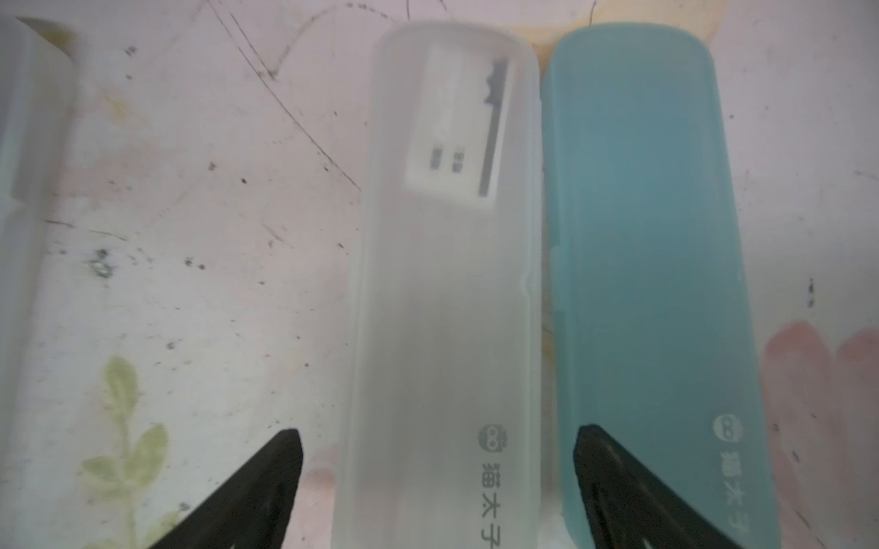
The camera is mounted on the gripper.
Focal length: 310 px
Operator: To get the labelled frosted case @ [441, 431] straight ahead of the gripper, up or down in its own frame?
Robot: down
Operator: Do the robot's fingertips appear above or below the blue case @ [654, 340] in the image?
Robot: below
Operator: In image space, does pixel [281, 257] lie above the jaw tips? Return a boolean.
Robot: true
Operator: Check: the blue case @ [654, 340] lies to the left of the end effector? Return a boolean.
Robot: false
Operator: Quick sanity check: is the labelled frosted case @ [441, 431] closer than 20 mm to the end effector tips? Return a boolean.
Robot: false
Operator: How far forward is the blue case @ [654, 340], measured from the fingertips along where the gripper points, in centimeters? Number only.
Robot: 3.5
